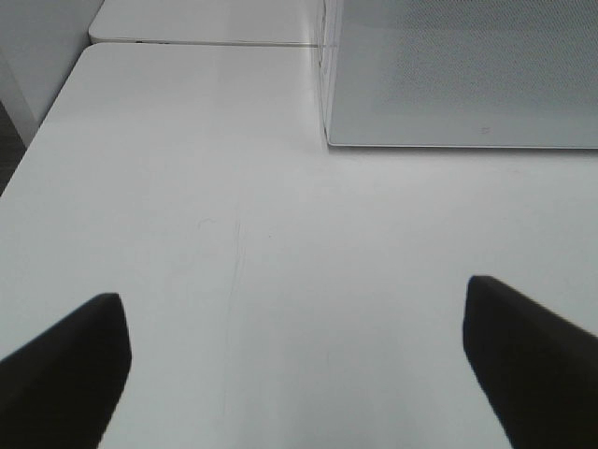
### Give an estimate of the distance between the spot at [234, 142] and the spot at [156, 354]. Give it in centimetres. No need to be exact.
27

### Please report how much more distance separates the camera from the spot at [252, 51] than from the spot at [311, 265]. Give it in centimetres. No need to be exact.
25

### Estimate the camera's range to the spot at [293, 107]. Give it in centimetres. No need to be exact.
60

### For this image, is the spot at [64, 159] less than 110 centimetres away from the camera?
yes

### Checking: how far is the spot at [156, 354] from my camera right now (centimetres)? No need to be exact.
37

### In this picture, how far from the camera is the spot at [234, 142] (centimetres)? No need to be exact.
55

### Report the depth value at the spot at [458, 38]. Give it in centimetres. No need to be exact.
43

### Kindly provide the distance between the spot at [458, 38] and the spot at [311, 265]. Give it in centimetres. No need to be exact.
25

